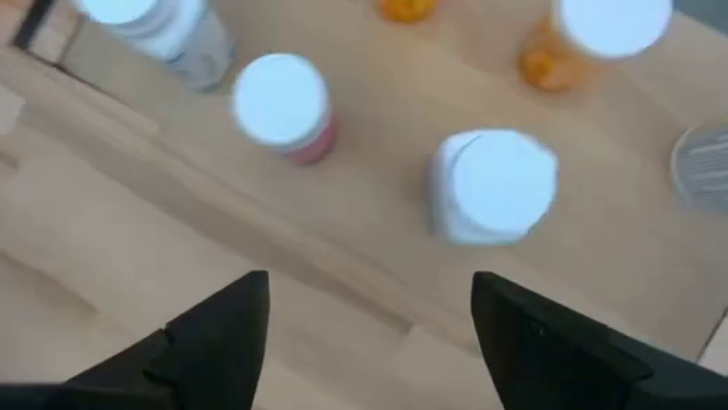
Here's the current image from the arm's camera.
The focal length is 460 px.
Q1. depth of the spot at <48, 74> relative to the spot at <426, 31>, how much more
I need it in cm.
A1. It's 14.2 cm farther away.

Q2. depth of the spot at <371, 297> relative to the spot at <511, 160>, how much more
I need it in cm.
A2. It's 22.7 cm farther away.

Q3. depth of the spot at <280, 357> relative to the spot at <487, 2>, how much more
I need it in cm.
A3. It's 13.1 cm farther away.

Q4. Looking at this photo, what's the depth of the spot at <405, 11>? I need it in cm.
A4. 25.3 cm from the camera.

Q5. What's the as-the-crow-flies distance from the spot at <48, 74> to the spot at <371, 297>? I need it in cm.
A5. ~37.3 cm

